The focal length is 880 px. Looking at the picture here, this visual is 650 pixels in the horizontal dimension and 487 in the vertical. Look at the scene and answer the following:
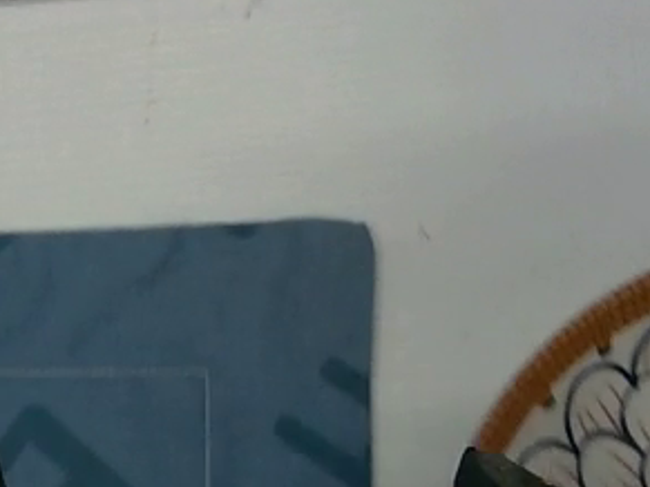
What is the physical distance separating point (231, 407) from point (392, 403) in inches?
1.93

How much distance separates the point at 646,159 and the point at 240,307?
13.1 cm

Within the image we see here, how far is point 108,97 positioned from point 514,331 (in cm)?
15.6

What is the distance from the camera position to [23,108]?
30.5 centimetres

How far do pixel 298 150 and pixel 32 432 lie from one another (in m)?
0.12

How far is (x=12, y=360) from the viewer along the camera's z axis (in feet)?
0.91

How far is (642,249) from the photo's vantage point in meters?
0.28

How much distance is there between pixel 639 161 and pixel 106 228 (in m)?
0.17

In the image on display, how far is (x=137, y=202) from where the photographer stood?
291 mm

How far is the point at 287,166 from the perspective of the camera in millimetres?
291

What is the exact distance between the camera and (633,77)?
0.29 metres

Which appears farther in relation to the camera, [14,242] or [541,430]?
[14,242]

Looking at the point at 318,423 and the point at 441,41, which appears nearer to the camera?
the point at 318,423

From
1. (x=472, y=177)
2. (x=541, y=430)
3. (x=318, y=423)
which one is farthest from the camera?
(x=472, y=177)

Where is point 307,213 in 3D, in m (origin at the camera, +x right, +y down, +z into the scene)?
(-0.006, -0.009, 0.286)

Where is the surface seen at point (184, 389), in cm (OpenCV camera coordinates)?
(-4.4, 4.6, 27.1)

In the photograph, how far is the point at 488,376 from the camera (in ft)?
0.88

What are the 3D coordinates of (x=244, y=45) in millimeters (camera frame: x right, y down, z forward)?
(-28, -66, 305)

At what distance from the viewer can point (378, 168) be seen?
288mm

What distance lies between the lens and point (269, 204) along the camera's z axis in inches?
11.33

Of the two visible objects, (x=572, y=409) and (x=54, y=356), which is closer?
(x=572, y=409)

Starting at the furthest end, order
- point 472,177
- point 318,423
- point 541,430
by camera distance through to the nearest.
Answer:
point 472,177 → point 318,423 → point 541,430
